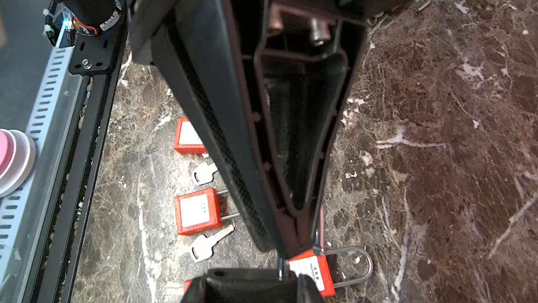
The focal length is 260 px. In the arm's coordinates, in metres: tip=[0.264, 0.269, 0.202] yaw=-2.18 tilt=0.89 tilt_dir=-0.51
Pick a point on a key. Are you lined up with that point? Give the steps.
Key: at (282, 269)
Spot straight below the gripper: (245, 289)
Gap right in the image ≈ 0.013 m
Gap up in the image ≈ 0.006 m
Image right, in the arm's axes = (cos(yaw), sin(yaw)) = (cos(-2.18), sin(-2.18)) = (-0.572, -0.820)
Image up, in the arm's axes = (-sin(yaw), cos(yaw)) = (0.820, -0.572)
Move = gap right * image right + gap up * image up = 0.013 * (-0.572, -0.820) + 0.006 * (0.820, -0.572) = (-0.003, -0.014) m
Goal = tip + move = (0.264, 0.269) + (-0.003, -0.014) = (0.261, 0.255) m
Distance to move = sqrt((-0.003)^2 + (-0.014)^2) = 0.014 m
Lined up (within 0.02 m)? 0.014 < 0.02, so yes
